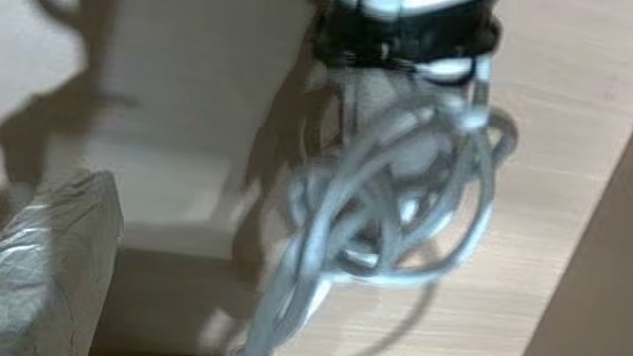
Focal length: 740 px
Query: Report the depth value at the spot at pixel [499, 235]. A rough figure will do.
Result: 292 millimeters
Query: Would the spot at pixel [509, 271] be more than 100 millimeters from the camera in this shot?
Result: Yes
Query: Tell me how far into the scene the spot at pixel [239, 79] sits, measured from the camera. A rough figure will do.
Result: 238 millimeters
